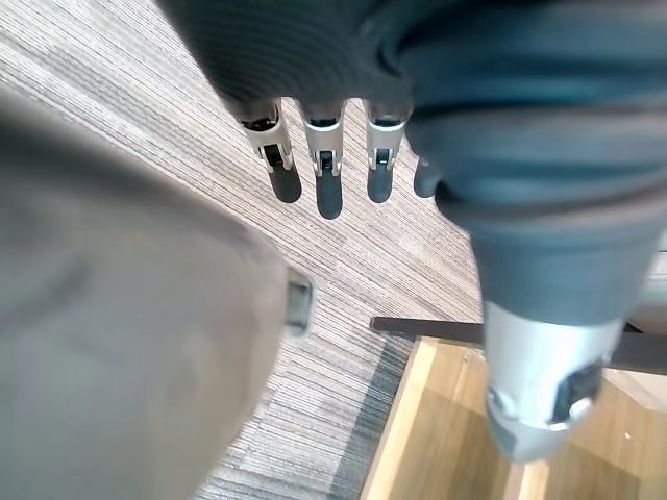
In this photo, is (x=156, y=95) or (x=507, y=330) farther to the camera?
(x=156, y=95)

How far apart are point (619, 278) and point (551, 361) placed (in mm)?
20

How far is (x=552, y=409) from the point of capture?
64 mm

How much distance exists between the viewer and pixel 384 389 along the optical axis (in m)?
0.505

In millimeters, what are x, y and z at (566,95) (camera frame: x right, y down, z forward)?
(28, -21, 40)

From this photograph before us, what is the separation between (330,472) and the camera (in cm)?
44.9

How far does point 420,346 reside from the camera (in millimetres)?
433

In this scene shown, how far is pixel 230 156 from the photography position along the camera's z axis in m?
0.434

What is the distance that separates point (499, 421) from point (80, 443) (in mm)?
142

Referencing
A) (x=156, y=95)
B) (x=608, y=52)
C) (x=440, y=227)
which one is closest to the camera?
(x=608, y=52)

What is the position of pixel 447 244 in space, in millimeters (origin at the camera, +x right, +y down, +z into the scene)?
(205, -29, 613)

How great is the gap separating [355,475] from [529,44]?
549 millimetres

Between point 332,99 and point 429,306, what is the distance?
54.2 centimetres

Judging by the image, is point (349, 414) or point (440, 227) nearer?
point (349, 414)

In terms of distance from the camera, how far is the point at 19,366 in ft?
0.346

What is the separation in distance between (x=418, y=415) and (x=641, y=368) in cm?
25.4

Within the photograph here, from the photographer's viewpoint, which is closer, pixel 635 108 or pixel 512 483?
pixel 635 108

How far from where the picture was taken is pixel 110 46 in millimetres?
374

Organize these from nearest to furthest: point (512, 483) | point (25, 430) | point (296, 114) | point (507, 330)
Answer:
point (507, 330) < point (25, 430) < point (512, 483) < point (296, 114)

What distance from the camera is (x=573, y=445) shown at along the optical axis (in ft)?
0.838

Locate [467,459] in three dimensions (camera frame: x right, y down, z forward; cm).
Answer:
(17.0, 27.3, 42.9)

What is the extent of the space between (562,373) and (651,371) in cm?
23.6

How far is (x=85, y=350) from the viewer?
4.83 inches
